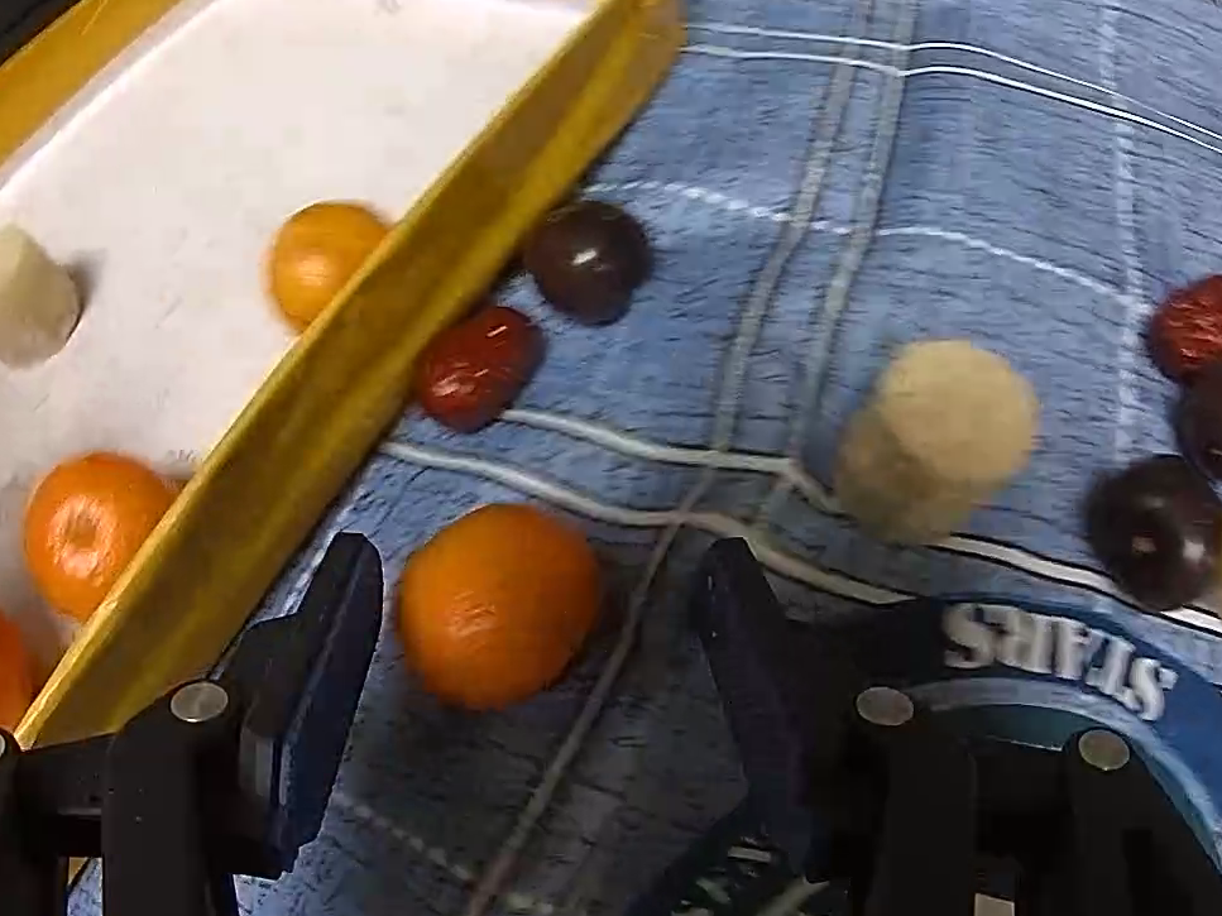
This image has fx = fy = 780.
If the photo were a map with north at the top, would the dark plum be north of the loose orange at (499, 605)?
yes
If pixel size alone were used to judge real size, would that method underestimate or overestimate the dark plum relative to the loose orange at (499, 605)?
underestimate
